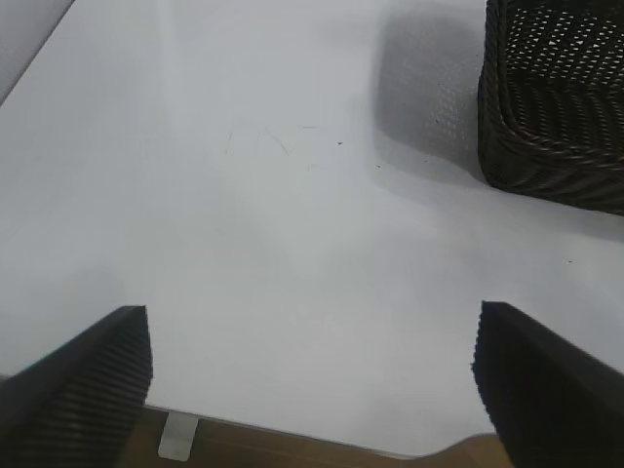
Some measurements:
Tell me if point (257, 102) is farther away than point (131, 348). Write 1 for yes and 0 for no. 1
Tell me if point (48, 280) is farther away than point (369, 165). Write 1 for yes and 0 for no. 0
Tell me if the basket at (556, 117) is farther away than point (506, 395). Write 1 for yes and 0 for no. 1
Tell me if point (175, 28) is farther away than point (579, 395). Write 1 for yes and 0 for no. 1
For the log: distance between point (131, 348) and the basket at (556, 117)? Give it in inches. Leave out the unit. 19.2
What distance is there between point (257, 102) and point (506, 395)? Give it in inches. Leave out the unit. 15.9
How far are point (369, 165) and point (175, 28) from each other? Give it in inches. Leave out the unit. 9.6
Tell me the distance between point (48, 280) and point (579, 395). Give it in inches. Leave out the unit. 14.8
